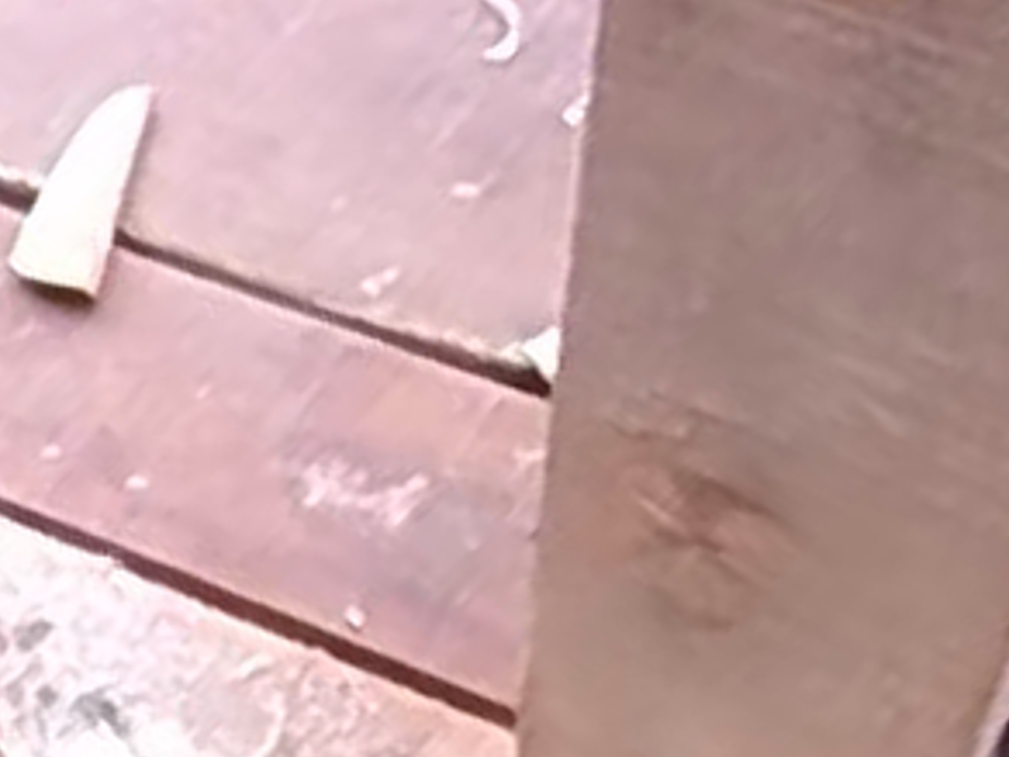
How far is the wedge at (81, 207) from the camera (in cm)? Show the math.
Opposite edges: (135, 84), (67, 302)
True span ≈ 7.4 cm
Span in the image = sqrt((135 - 67)^2 + (302 - 84)^2) = 228 px
Focal length ≈ 2470 px
Distance = focal length * true span / span in the image = 2470 * 7.4 / 228 = 80.2 cm
